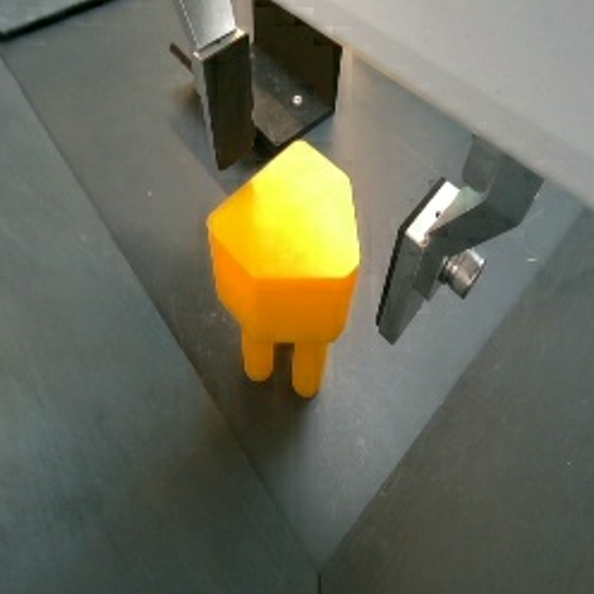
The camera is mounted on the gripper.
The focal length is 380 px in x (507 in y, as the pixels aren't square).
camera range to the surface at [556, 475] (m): 0.158
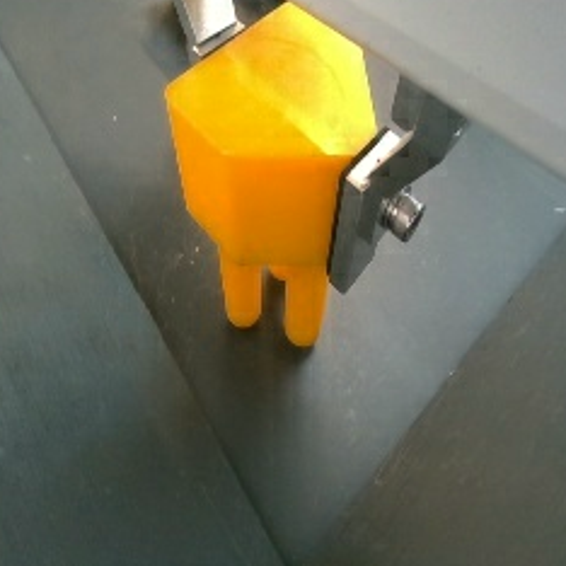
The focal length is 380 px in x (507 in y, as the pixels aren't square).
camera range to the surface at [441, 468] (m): 0.153
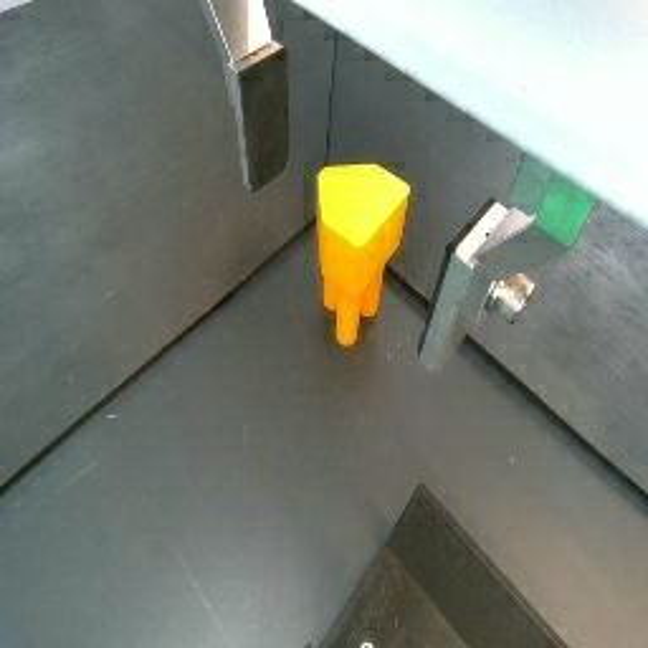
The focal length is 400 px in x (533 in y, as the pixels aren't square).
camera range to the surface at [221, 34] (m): 0.134
